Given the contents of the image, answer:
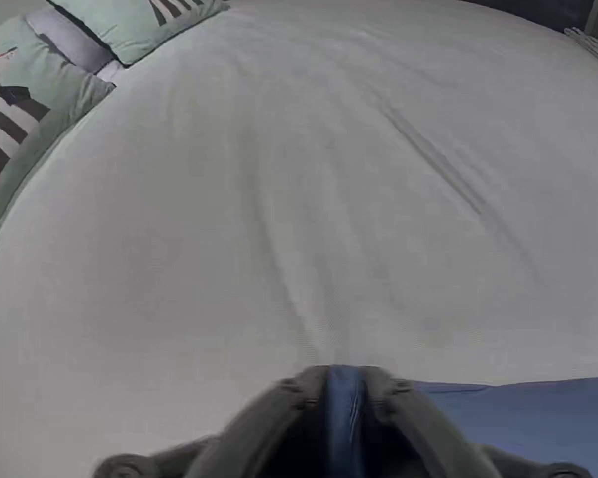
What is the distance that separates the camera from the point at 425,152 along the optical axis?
0.592 feet

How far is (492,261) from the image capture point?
128 millimetres

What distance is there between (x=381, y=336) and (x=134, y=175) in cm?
23.7

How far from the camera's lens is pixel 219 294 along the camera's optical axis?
0.484ft

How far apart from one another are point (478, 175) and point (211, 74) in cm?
33.2

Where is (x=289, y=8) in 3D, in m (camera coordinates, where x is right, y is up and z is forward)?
(-0.052, 0.553, 0.533)

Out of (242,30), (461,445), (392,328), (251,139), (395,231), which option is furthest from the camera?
(242,30)

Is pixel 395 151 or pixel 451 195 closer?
pixel 451 195

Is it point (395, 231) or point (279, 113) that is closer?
point (395, 231)

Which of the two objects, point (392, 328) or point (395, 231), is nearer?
point (392, 328)

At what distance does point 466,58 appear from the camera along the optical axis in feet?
0.92

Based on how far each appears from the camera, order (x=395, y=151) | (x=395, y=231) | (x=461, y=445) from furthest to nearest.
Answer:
(x=395, y=151)
(x=395, y=231)
(x=461, y=445)

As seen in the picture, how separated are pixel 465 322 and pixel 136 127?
14.15 inches

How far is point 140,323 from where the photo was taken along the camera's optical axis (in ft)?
0.48

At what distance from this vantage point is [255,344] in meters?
0.13

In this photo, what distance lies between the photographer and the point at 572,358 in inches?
3.47

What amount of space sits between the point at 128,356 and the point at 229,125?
19.5 centimetres

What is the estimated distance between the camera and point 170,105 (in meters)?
0.29

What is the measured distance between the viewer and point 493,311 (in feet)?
0.37

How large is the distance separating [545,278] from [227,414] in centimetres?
18.4

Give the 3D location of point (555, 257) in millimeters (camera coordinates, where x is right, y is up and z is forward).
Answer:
(153, -9, 120)

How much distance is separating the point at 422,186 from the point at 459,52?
0.978ft

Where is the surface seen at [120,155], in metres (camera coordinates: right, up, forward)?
(-0.188, 0.086, 0.251)
